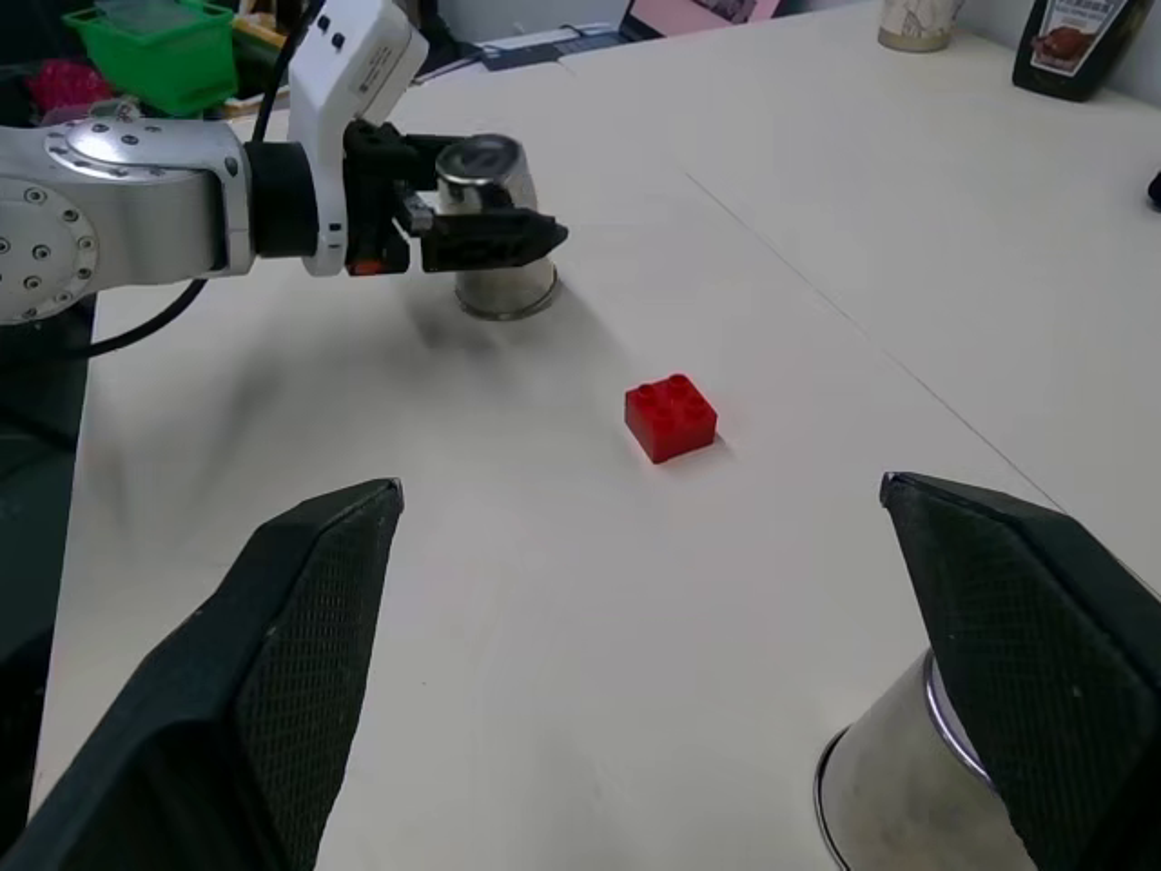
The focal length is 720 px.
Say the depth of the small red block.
307 millimetres
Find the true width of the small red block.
36 millimetres
